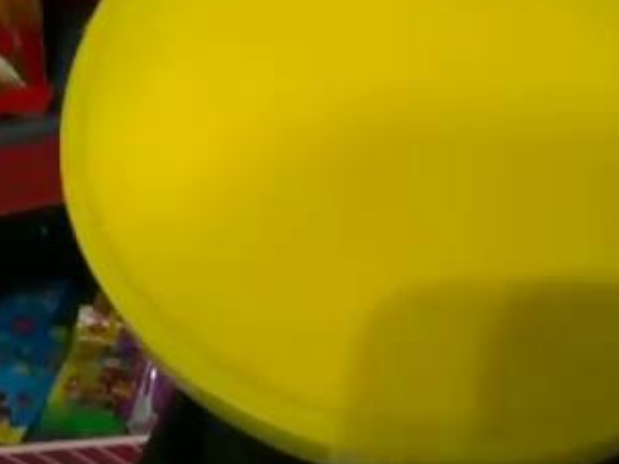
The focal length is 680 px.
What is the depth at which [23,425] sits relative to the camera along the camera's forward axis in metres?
0.82

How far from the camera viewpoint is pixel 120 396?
786 millimetres

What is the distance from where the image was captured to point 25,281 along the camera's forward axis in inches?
37.36

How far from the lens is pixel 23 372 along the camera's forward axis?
86.2cm

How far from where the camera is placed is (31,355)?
88.1 cm

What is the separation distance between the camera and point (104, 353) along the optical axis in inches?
32.59
